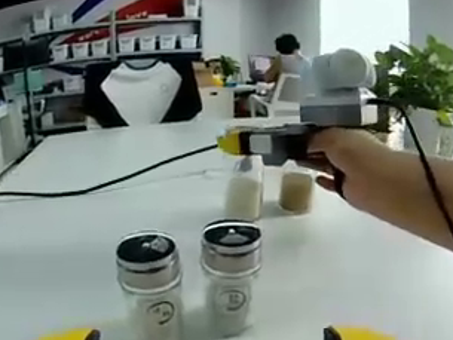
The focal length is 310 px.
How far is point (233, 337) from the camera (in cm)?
24.4
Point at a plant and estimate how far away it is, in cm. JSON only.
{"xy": [431, 77], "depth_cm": 72.7}
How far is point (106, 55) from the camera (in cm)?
446.0
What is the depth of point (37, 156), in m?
0.80
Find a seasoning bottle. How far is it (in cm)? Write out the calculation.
Position in the image: (147, 256)
Edge pixels: (124, 292), (181, 289)
Apparent size = sqrt((181 - 124)^2 + (292 - 289)^2) = 57 px
Real size ≈ 4.0 cm
Depth = focal length * real size / apparent size = 310 * 4.0 / 57 = 21.8 cm
